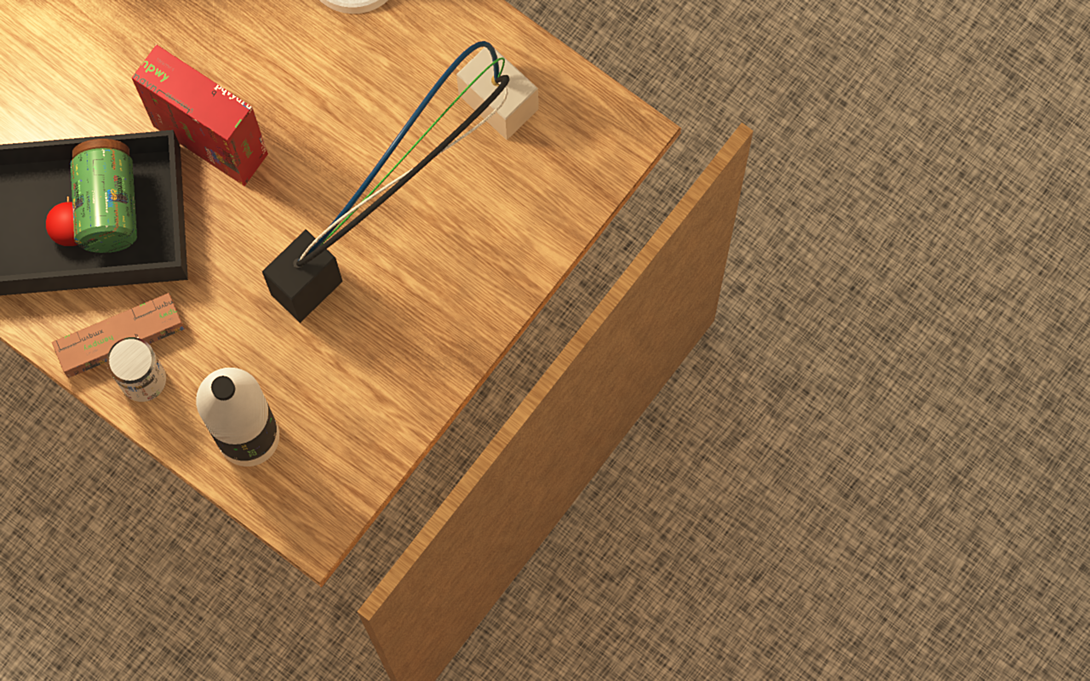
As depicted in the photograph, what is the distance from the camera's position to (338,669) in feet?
15.998

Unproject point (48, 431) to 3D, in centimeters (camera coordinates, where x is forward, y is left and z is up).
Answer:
(497.7, 85.8, -15.7)

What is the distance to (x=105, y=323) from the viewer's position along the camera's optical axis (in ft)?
13.258

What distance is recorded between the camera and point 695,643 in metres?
4.882

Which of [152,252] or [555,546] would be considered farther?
[555,546]

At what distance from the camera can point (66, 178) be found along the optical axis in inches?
162.56

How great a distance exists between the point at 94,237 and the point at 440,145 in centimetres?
52.9

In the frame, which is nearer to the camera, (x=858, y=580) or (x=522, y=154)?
(x=522, y=154)

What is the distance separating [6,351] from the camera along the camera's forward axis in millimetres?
5011

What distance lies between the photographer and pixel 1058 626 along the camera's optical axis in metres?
4.885

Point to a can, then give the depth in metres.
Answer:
(136, 369), 3.939 metres

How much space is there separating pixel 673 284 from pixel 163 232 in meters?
0.753

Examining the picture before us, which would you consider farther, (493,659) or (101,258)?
(493,659)

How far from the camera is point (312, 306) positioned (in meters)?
4.066

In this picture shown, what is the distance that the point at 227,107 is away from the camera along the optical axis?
12.884 ft

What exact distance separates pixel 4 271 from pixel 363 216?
1.940 ft

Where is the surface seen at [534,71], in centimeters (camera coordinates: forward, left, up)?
(416.5, 1.5, 38.9)

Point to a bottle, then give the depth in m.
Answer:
(238,416), 3.786 m

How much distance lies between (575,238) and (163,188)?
1.945 ft
